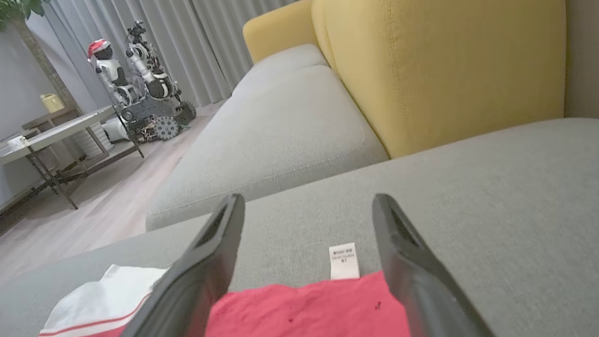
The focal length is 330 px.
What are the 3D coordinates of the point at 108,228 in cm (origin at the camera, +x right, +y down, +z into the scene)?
(-93.3, 29.4, 159.8)

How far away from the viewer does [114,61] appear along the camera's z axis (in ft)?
11.117

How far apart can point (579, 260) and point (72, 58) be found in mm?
4534

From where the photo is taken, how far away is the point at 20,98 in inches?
112.27

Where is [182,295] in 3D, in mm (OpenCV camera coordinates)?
(-26, 29, 73)

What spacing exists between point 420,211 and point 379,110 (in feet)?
1.207

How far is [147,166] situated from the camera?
2364mm

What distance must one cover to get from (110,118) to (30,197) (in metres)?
1.069

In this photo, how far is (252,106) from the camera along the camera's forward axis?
1.146 meters

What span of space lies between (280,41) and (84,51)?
2370 millimetres

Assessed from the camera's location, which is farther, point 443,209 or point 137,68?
point 137,68

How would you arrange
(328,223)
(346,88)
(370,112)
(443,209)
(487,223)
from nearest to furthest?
1. (487,223)
2. (443,209)
3. (328,223)
4. (370,112)
5. (346,88)

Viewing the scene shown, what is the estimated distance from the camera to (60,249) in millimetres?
1568

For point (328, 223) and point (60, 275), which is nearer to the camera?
point (328, 223)

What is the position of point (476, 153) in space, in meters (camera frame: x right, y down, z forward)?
(0.236, -0.020, 0.430)

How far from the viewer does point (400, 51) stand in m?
0.533

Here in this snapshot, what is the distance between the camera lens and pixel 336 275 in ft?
0.975

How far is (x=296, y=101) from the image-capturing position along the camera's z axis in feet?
3.404

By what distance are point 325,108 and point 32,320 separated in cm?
72.7

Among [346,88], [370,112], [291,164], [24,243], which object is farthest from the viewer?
[24,243]

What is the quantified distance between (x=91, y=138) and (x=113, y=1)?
146.1 cm

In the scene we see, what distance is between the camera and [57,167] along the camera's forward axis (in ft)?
9.147

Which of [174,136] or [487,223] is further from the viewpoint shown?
[174,136]
